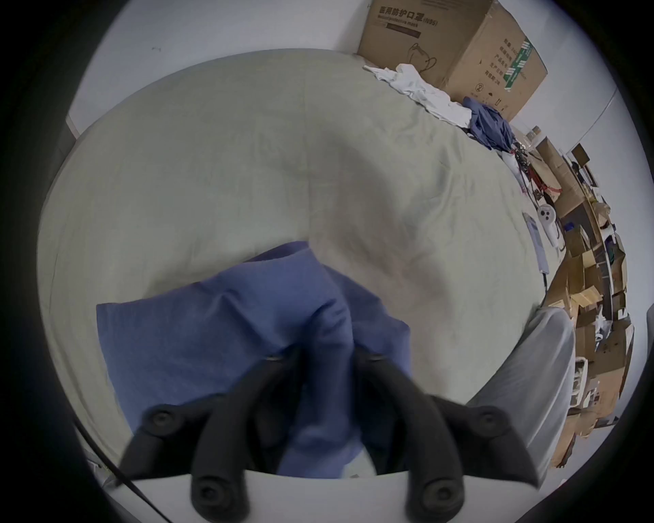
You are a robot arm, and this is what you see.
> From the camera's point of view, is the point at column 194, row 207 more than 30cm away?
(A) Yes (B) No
(B)
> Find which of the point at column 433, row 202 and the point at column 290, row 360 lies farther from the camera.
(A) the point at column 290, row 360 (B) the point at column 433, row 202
(B)
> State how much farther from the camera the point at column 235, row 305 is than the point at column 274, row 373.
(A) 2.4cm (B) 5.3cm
(B)
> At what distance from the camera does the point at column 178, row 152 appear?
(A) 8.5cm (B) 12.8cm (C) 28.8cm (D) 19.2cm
(D)
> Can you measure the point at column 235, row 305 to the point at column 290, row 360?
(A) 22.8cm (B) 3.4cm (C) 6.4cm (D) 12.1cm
(C)
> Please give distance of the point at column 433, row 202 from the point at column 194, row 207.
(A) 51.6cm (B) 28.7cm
(B)
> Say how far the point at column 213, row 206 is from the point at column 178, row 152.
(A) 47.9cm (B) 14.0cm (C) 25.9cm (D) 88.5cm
(B)
